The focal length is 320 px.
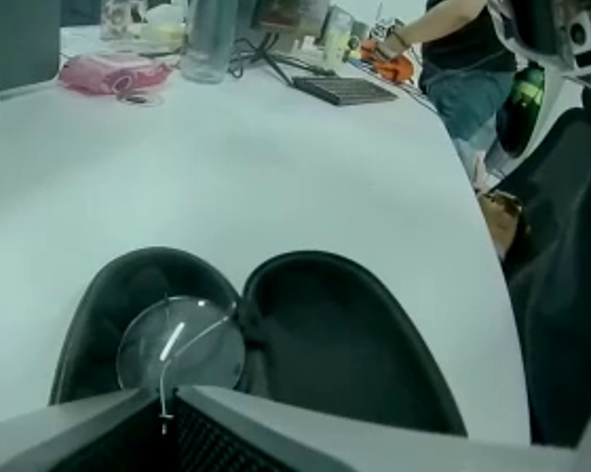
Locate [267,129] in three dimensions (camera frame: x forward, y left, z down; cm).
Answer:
(42.7, 3.2, -14.3)

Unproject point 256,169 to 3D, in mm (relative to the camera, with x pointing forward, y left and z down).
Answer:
(325, 37, -67)

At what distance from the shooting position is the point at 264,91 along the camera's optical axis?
0.593 m

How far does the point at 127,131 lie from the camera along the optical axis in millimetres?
296

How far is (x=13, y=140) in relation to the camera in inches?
8.29

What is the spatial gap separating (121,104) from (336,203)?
288mm

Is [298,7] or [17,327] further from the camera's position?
[298,7]

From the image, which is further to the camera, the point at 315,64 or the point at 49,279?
the point at 315,64

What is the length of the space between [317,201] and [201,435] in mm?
254

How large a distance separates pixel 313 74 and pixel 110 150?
772 mm

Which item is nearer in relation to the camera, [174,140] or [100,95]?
[174,140]

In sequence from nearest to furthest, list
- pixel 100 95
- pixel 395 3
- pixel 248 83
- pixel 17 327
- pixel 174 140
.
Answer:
pixel 17 327, pixel 174 140, pixel 100 95, pixel 248 83, pixel 395 3

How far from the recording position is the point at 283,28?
0.654 metres

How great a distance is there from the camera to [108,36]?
0.637 metres

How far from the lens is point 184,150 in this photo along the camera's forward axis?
304 millimetres

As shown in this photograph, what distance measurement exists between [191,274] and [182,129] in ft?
0.839

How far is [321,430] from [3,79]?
43.9cm

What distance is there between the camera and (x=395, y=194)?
0.403m

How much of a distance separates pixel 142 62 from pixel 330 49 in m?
0.808

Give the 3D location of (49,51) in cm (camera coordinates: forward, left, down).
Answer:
(28.5, 28.8, -24.6)

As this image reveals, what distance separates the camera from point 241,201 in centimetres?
27.0

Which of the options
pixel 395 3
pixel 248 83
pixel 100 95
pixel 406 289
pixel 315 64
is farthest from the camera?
pixel 395 3

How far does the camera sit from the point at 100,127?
28.4 cm
